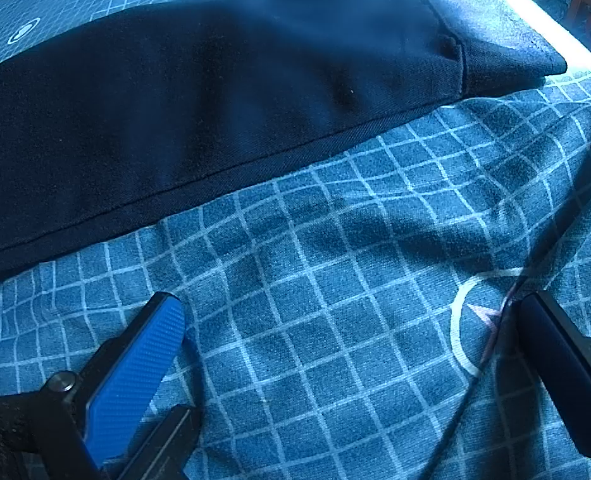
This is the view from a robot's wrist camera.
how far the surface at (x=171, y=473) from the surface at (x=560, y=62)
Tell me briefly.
Estimated: 22.8 cm.
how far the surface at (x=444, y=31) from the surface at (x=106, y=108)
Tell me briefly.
Estimated: 16.1 cm.
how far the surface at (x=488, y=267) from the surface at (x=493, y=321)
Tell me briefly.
Estimated: 1.8 cm.
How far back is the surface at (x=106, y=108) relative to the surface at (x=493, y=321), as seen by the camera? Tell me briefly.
4.1 cm.
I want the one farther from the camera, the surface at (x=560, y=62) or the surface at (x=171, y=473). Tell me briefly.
The surface at (x=560, y=62) is more distant.
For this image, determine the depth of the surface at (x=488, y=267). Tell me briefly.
Roughly 11.4 cm from the viewpoint.
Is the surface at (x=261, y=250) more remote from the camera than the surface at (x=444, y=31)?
no
